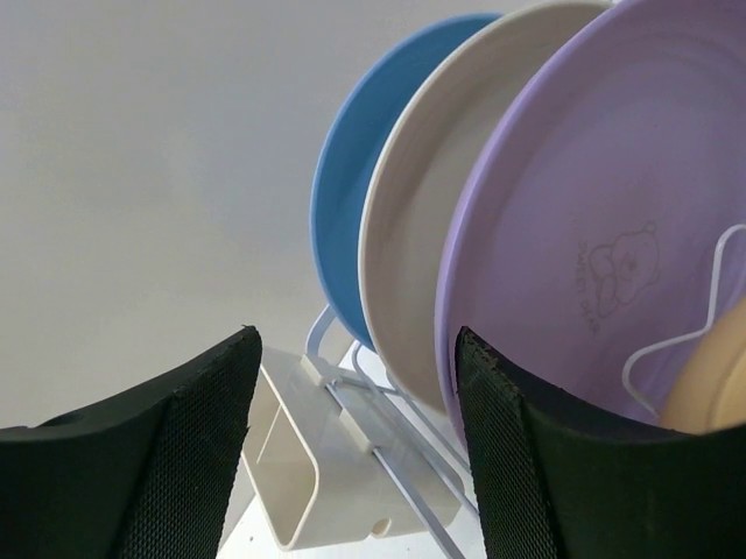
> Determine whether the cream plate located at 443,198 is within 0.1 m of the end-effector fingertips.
Yes.
